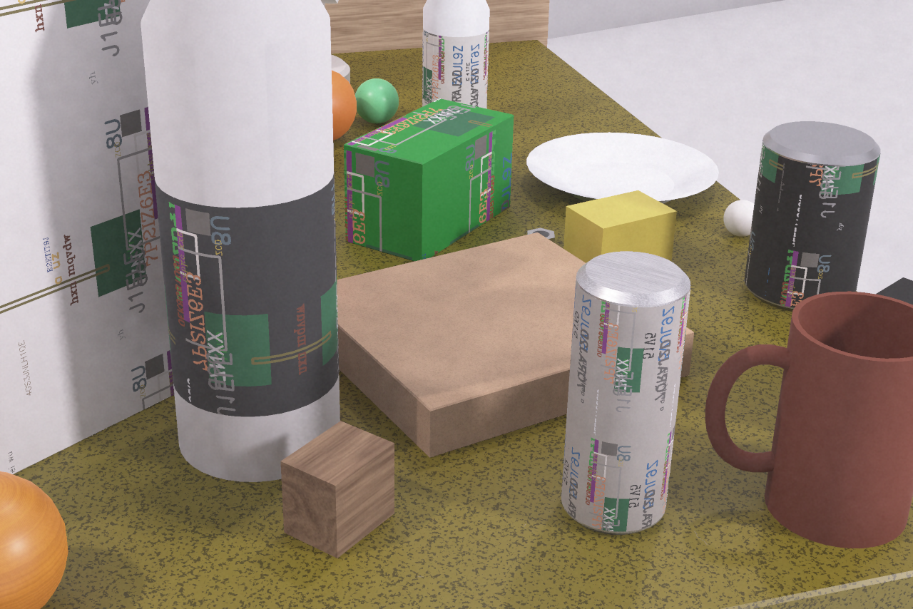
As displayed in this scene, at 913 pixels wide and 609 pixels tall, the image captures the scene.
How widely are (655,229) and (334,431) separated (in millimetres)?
328

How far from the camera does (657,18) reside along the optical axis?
4.80 metres

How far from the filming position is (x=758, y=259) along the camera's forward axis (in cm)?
87.6

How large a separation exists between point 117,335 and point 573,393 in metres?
0.26

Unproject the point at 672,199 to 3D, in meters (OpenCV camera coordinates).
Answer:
(0.163, -0.079, 0.996)

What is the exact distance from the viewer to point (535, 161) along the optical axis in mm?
1066

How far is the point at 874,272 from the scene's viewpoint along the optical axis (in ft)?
9.68

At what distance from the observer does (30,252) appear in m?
0.66

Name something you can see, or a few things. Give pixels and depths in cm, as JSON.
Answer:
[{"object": "plate", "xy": [622, 166], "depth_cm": 109.4}, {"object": "block", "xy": [620, 226], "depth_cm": 87.7}]

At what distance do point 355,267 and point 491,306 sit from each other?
150 millimetres

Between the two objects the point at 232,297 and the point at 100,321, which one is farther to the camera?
the point at 100,321

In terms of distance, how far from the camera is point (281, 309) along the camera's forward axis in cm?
64.9

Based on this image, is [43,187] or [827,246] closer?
[43,187]

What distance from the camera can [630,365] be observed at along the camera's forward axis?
23.91 inches

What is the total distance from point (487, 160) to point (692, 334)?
254 millimetres

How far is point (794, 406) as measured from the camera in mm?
639

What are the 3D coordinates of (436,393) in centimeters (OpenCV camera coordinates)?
(-1.1, 4.8, 71.3)

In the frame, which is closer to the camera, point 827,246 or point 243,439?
point 243,439
